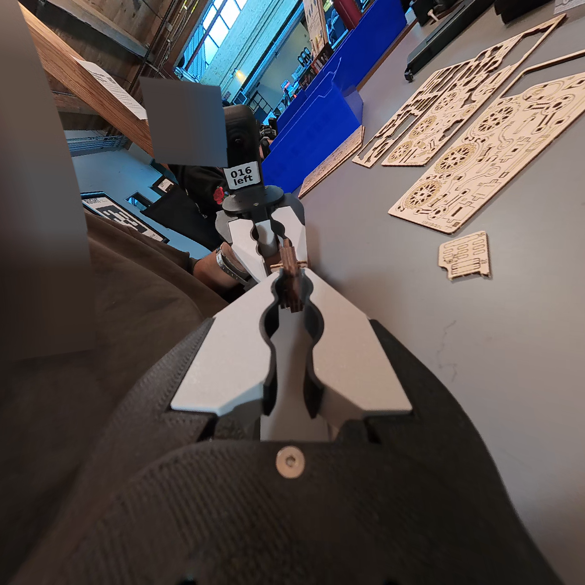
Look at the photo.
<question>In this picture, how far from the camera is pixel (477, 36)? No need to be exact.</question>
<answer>approximately 13 in</answer>
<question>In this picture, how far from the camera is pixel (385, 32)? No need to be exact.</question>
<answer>approximately 28 in</answer>
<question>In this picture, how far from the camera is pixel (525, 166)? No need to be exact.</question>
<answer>approximately 7 in</answer>
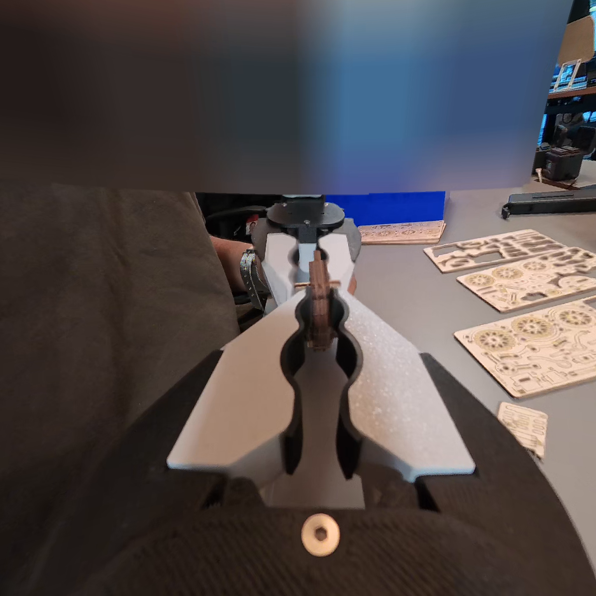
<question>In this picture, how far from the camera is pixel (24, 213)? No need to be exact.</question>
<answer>approximately 8 in</answer>
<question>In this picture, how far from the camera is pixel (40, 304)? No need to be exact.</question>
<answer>approximately 8 in</answer>
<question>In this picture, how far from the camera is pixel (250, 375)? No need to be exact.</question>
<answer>approximately 3 in</answer>
